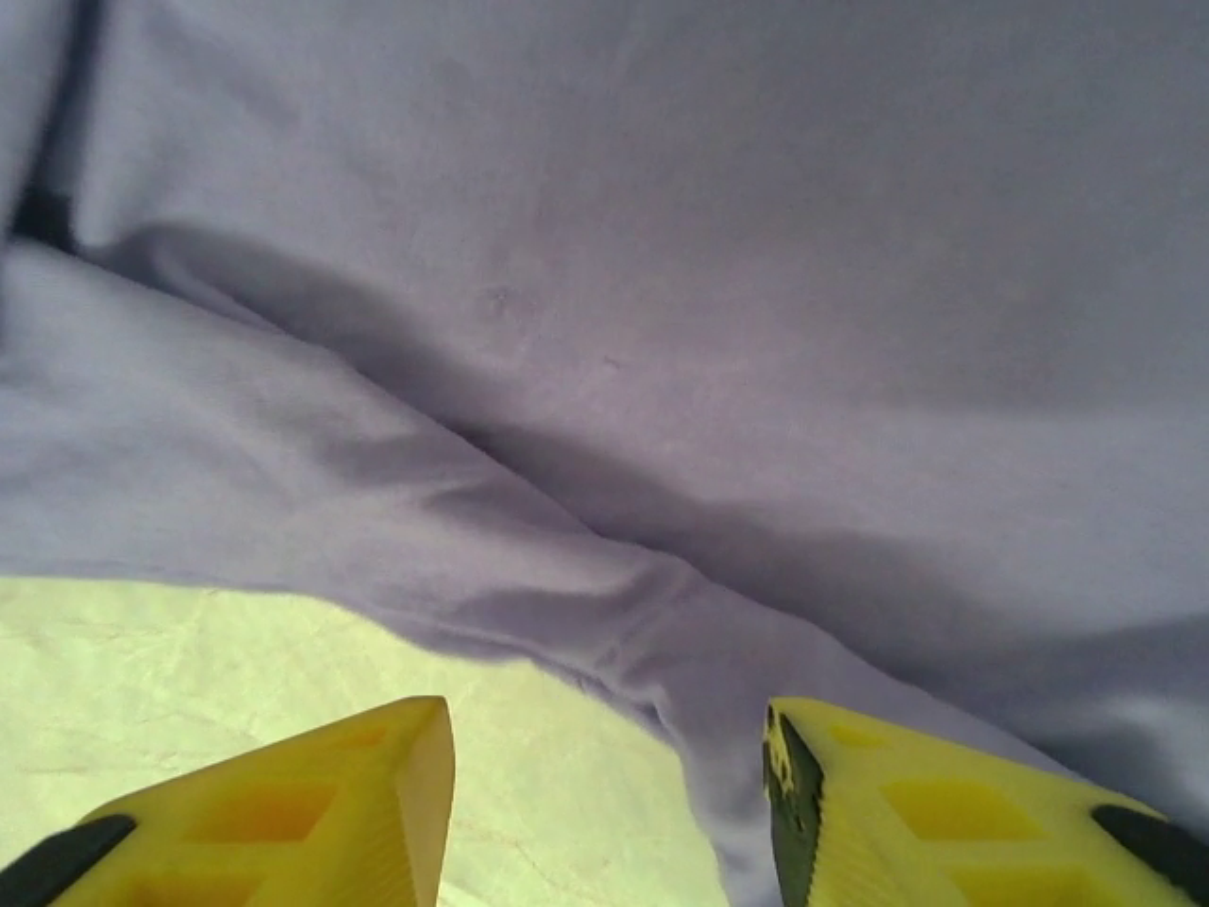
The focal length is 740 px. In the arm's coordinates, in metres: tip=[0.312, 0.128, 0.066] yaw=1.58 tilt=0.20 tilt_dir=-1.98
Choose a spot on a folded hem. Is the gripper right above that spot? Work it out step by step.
Folded hem: pixel (624, 605)
Spot straight below the gripper: (660, 528)
Gap right in the image ~ -0.006 m
Gap up in the image ~ -0.013 m
Image right, in the arm's axes = (cos(yaw), sin(yaw)) = (cos(1.58), sin(1.58)) = (-0.009, 1.000)
Image up, in the arm's axes = (-sin(yaw), cos(yaw)) = (-1.000, -0.009)
Move = gap right * image right + gap up * image up = -0.006 * (-0.009, 1.000) + (-0.013) * (-1.000, -0.009) = (0.013, -0.006) m
Target = tip + move = (0.312, 0.128) + (0.013, -0.006) = (0.325, 0.122) m
Distance to move = sqrt(0.013**2 + (-0.006)**2) = 0.014 m
Lined up (within 0.02 m)? 0.014 < 0.02, so yes
